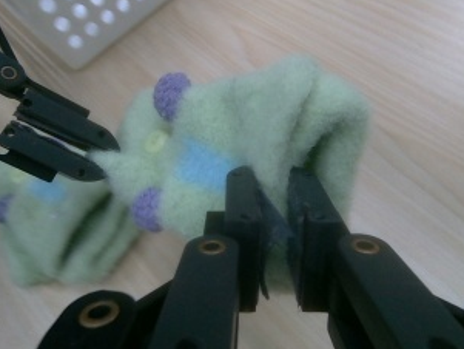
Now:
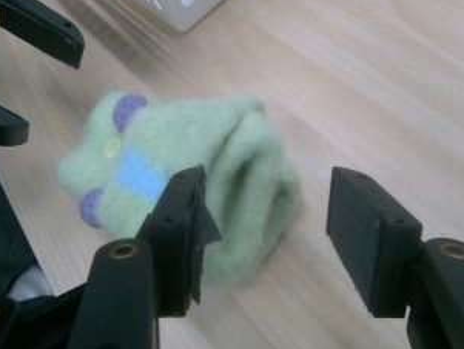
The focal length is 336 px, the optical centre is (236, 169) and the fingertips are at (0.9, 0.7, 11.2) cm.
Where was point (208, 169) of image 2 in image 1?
[37, 198]
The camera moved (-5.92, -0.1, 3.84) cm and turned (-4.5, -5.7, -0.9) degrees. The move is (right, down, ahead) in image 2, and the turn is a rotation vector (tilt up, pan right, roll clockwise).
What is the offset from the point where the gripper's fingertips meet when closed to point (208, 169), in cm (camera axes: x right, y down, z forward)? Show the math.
Same point in image 1: (37, 198)
Lens distortion: small
With the camera's turn undone = (37, 198) rotated by (4.5, 5.7, 0.9) degrees = (80, 168)
Parallax in x = 80 − 208 = -128 px
Pixels from centre = 80 − 236 = -156 px
Depth = (focal length × move right − pixels from centre × move ahead) / parallax = (336 × (-5.92) − (-156) × 3.84) / (-128) = (-1989.12 − (-599.04)) / (-128) = -1390.08 / (-128) = 10.9 cm
Right of the camera = (x − centre x) × depth / focal length = (208 − 236) × 10.9 / 336 = -0.9 cm
Down from the camera = (y − centre y) × depth / focal length = (169 − 169) × 10.9 / 336 = 0.0 cm
From the fingertips = (right, down, depth) − fingertips = (-0.9, 0.0, 10.9) − (0.9, 0.7, 11.2) = (-1.8, -0.7, -0.3) cm
Would the fingertips close on that exact spot? yes
